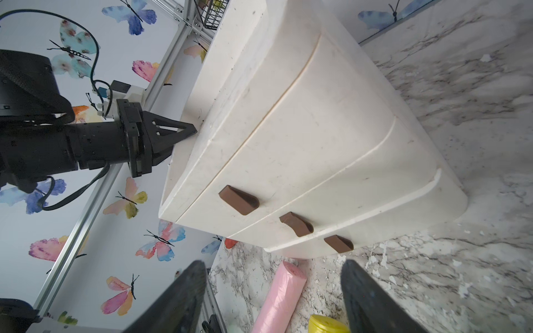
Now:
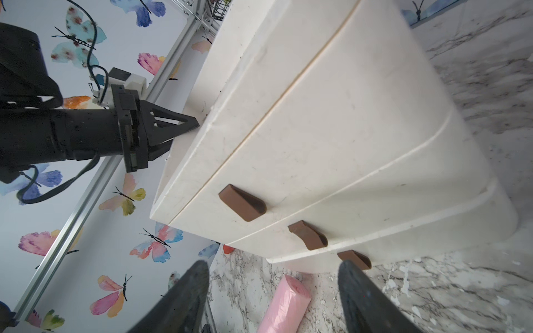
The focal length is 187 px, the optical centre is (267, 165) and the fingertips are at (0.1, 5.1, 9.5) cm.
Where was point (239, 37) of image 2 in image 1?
[230, 51]
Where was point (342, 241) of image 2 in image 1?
[327, 228]
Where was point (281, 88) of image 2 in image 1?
[262, 113]
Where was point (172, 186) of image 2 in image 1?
[179, 189]
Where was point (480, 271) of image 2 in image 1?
[441, 241]
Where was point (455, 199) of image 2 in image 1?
[410, 187]
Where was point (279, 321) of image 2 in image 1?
[279, 300]
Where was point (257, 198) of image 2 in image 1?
[251, 195]
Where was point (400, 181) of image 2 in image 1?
[364, 176]
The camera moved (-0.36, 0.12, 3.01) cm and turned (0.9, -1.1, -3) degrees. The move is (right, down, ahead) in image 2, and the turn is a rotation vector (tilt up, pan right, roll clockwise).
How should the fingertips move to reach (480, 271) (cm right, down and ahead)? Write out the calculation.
In image 1: (441, 241)
Lens distortion: small
Corrected for the turn = (441, 241) rotated by (-0.9, 1.1, 3) degrees = (445, 255)
Disparity in x = 445 - 480 = -35 px
Pixels from centre = 445 - 267 = 178 px
Depth = (focal length * move right - pixels from centre * move ahead) / disparity = (187 * (-0.36) - 178 * 3.01) / (-35) = (-67.32 - 535.78) / (-35) = -603.1 / (-35) = 17.2 cm
Right of the camera ≈ 19.7 cm
Down from the camera ≈ 9.2 cm
Offset = (right, down, depth) - fingertips = (19.7, 9.2, 17.2) - (0.1, 5.1, 9.5) = (19.6, 4.1, 7.7) cm
Between the fingers? no
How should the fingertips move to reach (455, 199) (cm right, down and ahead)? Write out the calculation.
In image 1: (410, 187)
Lens distortion: small
Corrected for the turn = (410, 187) rotated by (-0.9, 1.1, 3) degrees = (415, 198)
Disparity in x = 415 - 455 = -40 px
Pixels from centre = 415 - 267 = 148 px
Depth = (focal length * move right - pixels from centre * move ahead) / disparity = (187 * (-0.36) - 148 * 3.01) / (-40) = (-67.32 - 445.48) / (-40) = -512.8 / (-40) = 12.8 cm
Right of the camera = (x - centre x) * depth / focal length = (455 - 267) * 12.8 / 187 = 12.9 cm
Down from the camera = (y - centre y) * depth / focal length = (199 - 165) * 12.8 / 187 = 2.3 cm
Offset = (right, down, depth) - fingertips = (12.9, 2.3, 12.8) - (0.1, 5.1, 9.5) = (12.8, -2.8, 3.3) cm
Between the fingers? no
